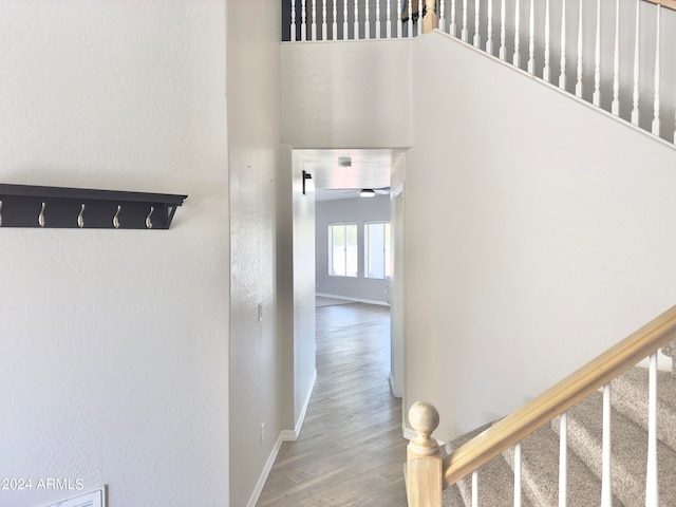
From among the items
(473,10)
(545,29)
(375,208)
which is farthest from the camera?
(375,208)

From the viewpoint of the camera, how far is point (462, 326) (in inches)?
115

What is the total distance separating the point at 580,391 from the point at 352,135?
253cm

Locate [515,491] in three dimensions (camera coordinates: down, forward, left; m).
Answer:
(0.69, 1.16, -0.52)

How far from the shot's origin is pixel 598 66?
2455mm

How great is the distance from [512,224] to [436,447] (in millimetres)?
1875

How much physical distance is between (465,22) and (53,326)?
10.3 ft

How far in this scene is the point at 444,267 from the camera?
2988 mm

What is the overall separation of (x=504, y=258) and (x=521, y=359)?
67 cm

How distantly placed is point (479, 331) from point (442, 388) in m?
0.57

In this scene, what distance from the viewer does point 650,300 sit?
2.23 metres

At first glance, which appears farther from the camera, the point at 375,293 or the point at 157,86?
the point at 375,293

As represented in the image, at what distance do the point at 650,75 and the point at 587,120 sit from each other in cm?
54

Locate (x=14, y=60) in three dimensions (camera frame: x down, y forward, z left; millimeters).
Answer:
(-720, 1499, 1208)

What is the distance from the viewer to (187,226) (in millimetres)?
1872

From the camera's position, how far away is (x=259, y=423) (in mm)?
2551

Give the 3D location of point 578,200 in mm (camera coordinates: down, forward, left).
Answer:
(-321, 2420, -1448)

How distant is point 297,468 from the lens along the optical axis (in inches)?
111

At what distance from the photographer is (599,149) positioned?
236 centimetres

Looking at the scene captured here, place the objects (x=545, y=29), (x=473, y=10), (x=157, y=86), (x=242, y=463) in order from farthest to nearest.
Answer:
(x=473, y=10), (x=545, y=29), (x=242, y=463), (x=157, y=86)

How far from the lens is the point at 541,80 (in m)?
2.53

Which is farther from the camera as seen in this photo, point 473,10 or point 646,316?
point 473,10
